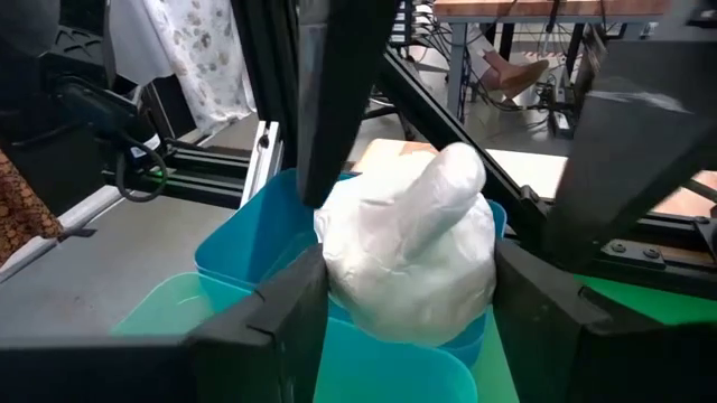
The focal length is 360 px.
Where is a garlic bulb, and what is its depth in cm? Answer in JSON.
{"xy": [409, 263], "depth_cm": 9.2}
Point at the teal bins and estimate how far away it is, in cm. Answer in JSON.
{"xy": [241, 241], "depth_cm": 26.9}
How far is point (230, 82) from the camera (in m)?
2.493
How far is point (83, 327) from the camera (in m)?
1.188
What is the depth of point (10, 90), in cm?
143.9
